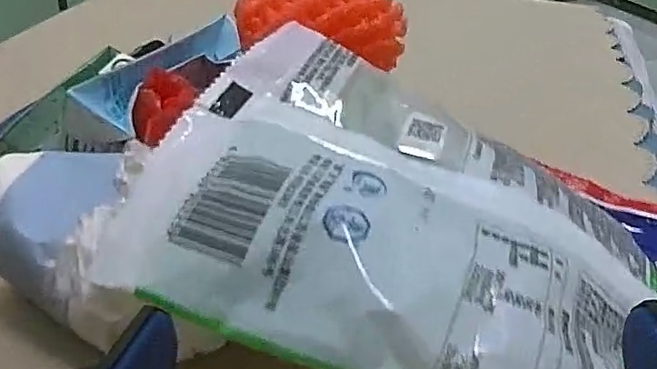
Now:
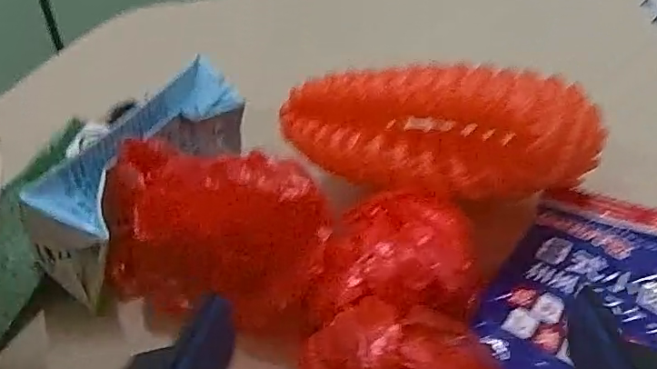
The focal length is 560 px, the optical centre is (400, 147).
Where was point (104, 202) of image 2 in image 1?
[133, 111]
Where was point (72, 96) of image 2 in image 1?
[91, 41]
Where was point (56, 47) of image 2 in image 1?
[60, 6]
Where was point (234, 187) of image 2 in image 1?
moved
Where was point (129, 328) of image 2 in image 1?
hidden
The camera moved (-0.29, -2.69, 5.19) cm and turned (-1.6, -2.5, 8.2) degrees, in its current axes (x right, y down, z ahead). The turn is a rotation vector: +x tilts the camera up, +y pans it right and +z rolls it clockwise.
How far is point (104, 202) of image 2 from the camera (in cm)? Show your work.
In image 1: (133, 111)
Lens distortion: too large to triangulate
Depth ≈ 18.3 cm
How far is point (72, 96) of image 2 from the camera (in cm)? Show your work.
In image 1: (91, 41)
Lens distortion: too large to triangulate
Depth ≈ 38.8 cm
